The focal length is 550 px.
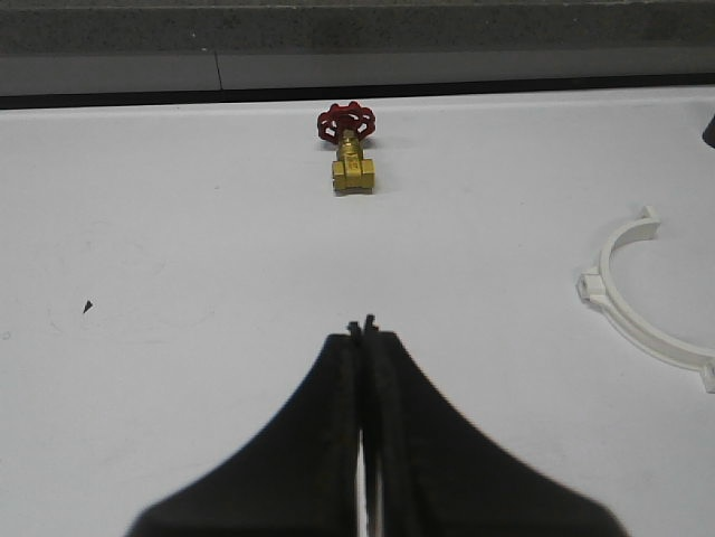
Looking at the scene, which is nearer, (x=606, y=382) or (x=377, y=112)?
(x=606, y=382)

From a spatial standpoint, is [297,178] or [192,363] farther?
[297,178]

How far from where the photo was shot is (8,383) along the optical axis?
0.347 m

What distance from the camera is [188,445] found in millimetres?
326

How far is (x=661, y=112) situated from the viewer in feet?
1.803

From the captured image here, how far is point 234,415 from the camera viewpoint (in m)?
0.339

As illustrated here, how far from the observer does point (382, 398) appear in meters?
0.091

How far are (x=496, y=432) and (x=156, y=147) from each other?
0.367 metres

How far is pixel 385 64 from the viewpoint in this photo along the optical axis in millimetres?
534

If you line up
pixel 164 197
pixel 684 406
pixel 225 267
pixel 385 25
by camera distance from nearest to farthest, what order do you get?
pixel 684 406 < pixel 225 267 < pixel 164 197 < pixel 385 25

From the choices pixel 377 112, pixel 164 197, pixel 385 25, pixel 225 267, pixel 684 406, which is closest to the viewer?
pixel 684 406

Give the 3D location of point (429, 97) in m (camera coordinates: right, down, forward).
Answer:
(0.072, -0.147, 0.554)

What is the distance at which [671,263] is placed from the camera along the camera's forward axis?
1.397 feet

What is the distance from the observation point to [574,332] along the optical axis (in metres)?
0.384

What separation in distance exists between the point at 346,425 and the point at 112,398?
0.309 m

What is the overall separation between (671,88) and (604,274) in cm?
29.8

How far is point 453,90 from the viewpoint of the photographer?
0.565 metres

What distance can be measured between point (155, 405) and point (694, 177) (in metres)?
0.476

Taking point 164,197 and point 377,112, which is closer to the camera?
point 164,197

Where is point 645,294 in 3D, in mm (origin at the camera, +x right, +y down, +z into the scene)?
(211, 38, 406)

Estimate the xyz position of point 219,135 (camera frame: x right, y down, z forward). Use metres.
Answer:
(-0.128, -0.099, 0.506)

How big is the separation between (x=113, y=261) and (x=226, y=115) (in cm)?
18.5
